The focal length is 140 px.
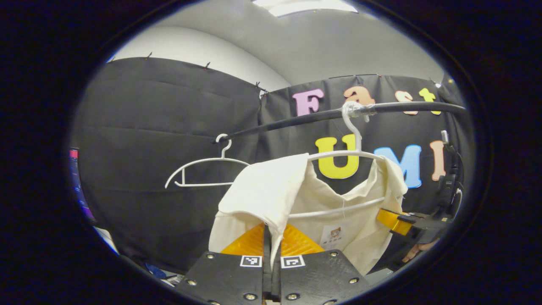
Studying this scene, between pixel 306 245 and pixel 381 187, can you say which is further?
pixel 381 187

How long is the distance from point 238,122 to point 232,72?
83.6cm

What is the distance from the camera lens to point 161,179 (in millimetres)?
610

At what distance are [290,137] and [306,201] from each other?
0.874 metres

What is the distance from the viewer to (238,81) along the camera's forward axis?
114.3cm

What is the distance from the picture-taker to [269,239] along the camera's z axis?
0.098 meters

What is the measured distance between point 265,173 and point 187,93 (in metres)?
1.034

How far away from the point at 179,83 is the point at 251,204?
114.1 cm

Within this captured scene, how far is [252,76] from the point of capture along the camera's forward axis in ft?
4.961

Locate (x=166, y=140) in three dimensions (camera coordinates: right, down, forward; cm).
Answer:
(-64.9, -10.4, 65.5)

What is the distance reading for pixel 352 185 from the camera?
26.83 inches

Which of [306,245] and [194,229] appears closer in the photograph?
[306,245]

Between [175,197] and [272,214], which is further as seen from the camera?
[175,197]

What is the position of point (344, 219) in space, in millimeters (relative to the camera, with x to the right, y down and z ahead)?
(120, 119, 173)

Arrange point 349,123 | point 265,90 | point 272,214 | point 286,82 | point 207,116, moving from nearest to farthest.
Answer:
point 272,214, point 349,123, point 207,116, point 265,90, point 286,82

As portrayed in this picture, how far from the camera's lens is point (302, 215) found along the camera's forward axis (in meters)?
0.164

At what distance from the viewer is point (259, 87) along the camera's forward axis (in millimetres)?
1341

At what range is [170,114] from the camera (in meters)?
0.682

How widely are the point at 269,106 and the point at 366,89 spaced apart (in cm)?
87.4

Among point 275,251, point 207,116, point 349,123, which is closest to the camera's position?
point 275,251

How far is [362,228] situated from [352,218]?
0.043 meters

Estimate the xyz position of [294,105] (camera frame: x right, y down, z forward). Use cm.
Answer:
(20.2, -46.8, 105.0)

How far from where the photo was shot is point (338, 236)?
0.540ft
